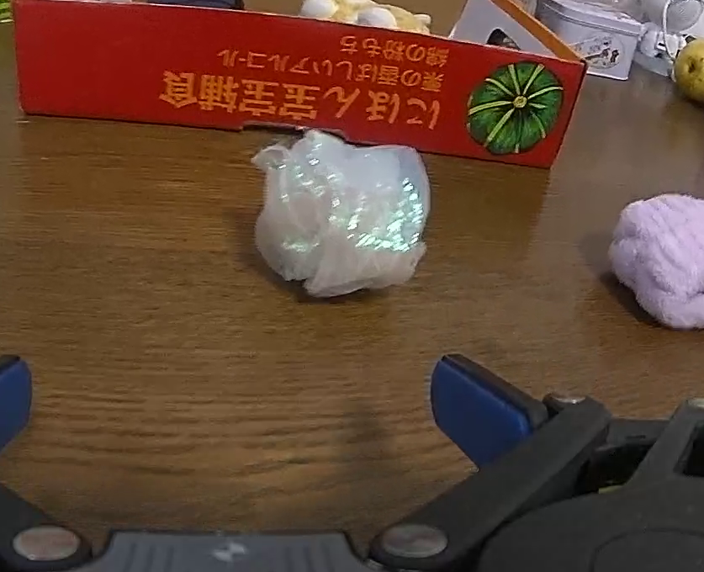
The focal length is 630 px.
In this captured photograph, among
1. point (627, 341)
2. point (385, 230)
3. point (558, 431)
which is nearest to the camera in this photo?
point (558, 431)

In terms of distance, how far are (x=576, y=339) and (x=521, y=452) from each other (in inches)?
6.82

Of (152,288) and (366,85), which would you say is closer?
(152,288)

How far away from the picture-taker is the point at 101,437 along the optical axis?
0.560 ft

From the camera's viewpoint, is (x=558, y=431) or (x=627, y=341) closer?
(x=558, y=431)

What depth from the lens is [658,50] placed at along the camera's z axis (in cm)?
66.2

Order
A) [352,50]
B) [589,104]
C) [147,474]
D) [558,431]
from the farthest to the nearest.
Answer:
[589,104], [352,50], [147,474], [558,431]

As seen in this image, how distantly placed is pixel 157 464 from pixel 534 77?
28.0 cm

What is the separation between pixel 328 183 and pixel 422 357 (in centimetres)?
7.1

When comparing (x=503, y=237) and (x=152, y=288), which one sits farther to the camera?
(x=503, y=237)

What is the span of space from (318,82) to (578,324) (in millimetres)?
181

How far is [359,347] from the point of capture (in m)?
0.224

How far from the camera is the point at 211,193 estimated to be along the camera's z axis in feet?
0.933

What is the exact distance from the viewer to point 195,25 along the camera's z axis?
0.292 meters

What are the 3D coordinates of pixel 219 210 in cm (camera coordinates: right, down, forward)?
(-5.9, -3.4, 27.5)

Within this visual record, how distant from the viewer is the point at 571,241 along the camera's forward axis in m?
0.310

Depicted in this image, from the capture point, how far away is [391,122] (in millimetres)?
341

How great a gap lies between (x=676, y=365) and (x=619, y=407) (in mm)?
47

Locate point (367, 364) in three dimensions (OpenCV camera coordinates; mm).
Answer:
(6, 27, 218)

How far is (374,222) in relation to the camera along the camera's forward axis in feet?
0.686

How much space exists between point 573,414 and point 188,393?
0.417 ft

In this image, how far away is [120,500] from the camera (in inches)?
6.15

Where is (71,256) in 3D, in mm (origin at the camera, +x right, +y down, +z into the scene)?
(-110, -10, 231)
